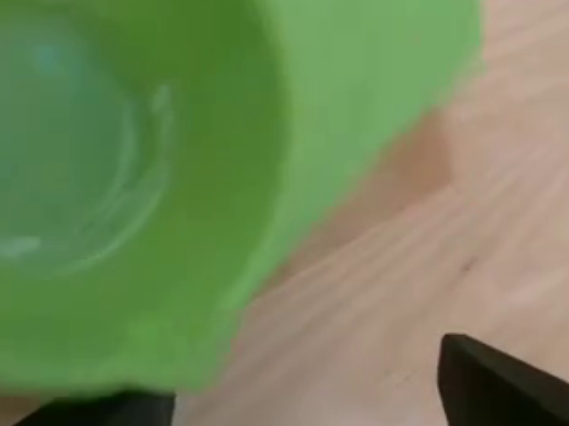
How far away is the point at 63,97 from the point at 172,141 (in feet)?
0.058

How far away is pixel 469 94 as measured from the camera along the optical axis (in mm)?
128

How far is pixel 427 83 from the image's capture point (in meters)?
0.121

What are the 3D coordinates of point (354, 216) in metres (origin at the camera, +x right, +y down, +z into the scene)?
(0.013, 0.001, 0.115)

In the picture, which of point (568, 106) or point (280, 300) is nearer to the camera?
point (280, 300)

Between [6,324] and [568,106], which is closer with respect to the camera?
[6,324]

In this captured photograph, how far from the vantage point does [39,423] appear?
6.6cm

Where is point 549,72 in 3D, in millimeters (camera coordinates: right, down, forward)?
(60, -32, 141)

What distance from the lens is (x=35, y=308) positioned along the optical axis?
0.083 metres

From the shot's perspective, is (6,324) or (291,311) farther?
(291,311)

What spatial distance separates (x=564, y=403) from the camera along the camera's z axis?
7.5cm

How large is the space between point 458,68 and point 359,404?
0.072 metres

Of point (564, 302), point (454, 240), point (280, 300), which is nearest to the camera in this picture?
point (280, 300)

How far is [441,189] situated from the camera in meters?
0.127

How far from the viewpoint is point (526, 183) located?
14.2 centimetres

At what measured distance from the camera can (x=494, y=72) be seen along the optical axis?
13.2cm

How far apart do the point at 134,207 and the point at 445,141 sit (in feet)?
0.221

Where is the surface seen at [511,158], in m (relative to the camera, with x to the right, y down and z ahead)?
(0.051, -0.012, 0.138)

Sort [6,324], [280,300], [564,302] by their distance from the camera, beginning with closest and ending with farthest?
[6,324], [280,300], [564,302]

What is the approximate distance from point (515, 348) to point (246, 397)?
0.254ft

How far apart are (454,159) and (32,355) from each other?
9.1 cm

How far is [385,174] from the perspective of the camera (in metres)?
0.118

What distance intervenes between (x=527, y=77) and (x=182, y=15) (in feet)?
0.274
